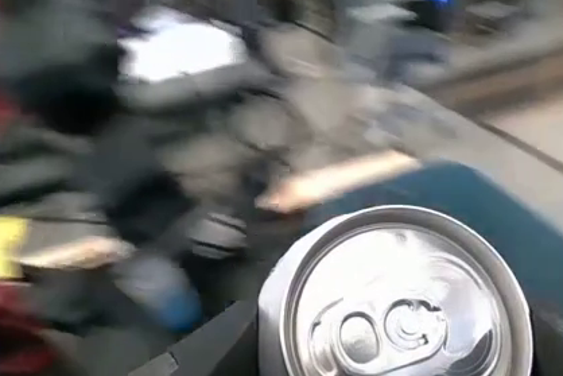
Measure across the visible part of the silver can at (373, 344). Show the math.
Real span ≈ 5.4 cm
Opposite edges: (260, 344), (532, 344)
Apparent span = 532 - 260 = 272 px
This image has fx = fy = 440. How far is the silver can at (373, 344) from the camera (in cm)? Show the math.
Distance = focal length · real span / apparent span = 440 · 5.4 / 272 = 8.7 cm
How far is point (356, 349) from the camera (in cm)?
9.2
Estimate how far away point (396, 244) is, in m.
0.102
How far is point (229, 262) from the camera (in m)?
0.633
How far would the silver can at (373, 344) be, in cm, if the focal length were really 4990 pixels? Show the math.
Distance = focal length · real span / apparent span = 4990 · 5.4 / 272 = 99.1 cm
